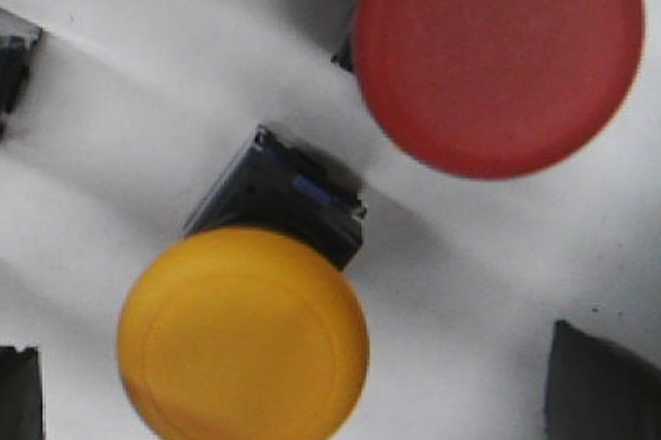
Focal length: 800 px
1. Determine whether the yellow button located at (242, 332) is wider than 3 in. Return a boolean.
False
